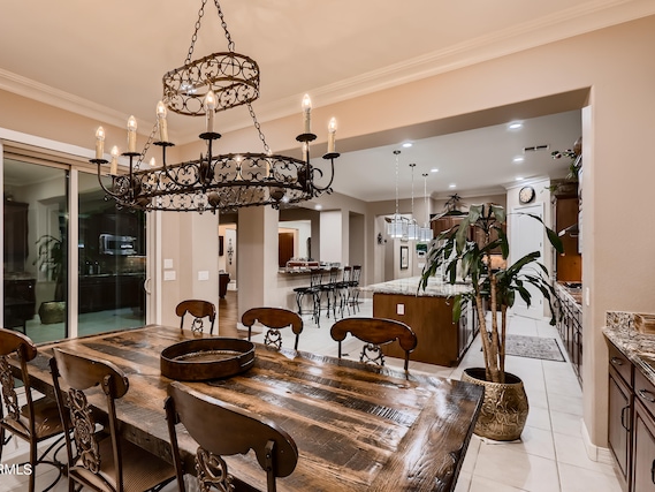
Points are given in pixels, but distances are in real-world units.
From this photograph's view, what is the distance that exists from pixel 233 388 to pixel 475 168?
6055mm

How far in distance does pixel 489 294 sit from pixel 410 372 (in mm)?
1227

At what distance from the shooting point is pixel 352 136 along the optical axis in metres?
3.11

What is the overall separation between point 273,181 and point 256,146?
6.87 feet

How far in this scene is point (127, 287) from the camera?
4021mm

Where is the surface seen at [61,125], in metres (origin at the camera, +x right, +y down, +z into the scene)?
(-2.64, -1.20, 3.32)

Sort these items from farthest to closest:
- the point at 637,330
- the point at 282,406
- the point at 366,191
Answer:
the point at 366,191 > the point at 637,330 > the point at 282,406

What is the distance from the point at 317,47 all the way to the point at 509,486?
3170mm

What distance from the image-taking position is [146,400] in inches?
56.9

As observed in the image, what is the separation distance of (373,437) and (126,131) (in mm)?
4156

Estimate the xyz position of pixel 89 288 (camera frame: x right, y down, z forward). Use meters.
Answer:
(-2.61, 0.47, 3.67)

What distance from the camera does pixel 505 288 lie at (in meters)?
2.60

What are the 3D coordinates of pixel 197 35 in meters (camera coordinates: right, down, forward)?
(-0.92, -1.48, 2.39)

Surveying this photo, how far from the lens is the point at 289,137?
3.45m

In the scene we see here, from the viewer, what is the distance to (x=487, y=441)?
255cm

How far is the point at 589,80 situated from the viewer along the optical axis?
7.36 ft

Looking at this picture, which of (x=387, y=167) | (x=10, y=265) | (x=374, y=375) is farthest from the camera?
(x=387, y=167)

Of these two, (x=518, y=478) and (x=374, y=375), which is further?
(x=518, y=478)

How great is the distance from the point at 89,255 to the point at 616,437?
4.69m

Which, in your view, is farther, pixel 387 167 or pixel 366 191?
pixel 366 191

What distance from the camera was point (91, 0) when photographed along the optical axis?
2.04m

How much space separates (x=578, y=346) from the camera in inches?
133

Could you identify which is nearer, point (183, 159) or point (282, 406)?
point (282, 406)
